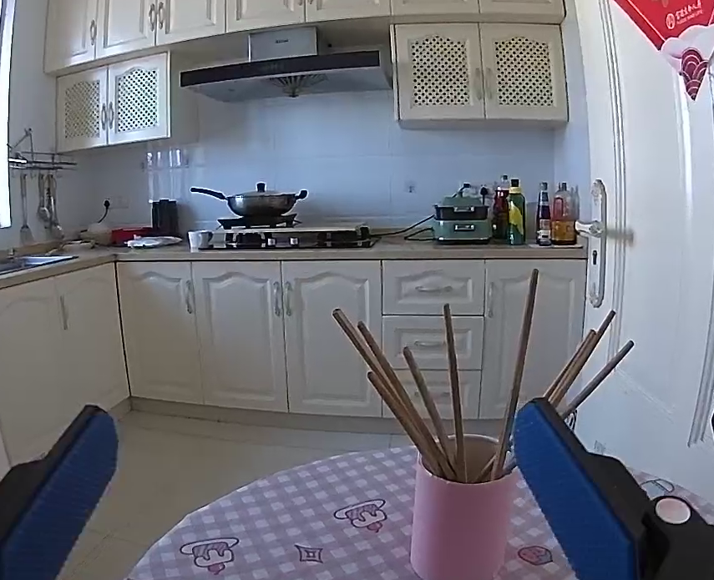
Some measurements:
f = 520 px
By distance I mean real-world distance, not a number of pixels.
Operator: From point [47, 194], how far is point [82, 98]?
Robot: 21.6 inches
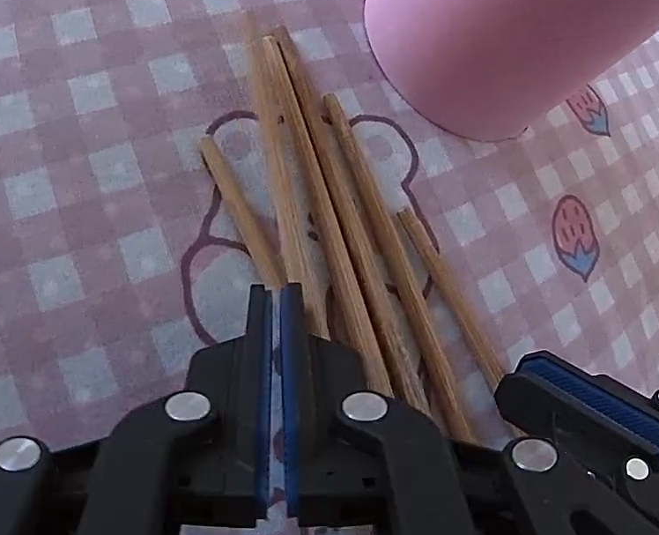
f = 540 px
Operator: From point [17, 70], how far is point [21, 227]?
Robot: 1.8 inches
